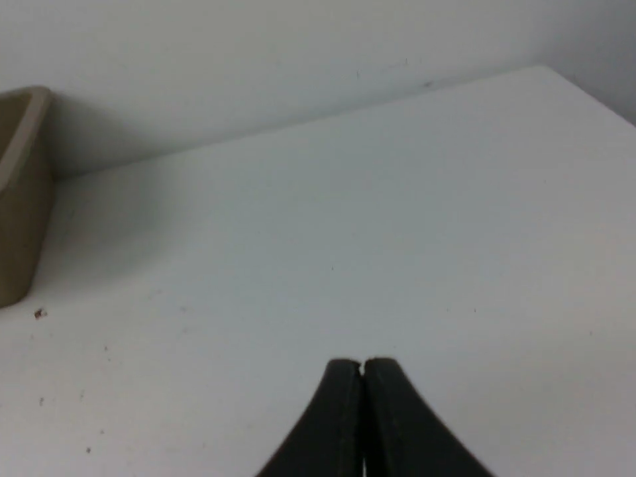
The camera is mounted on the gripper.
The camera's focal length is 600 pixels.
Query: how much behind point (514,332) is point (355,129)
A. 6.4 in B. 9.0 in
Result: B
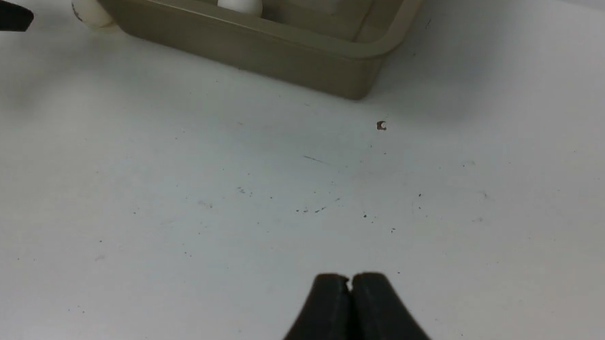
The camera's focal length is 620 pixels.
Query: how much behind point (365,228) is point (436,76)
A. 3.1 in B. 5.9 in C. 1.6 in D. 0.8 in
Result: A
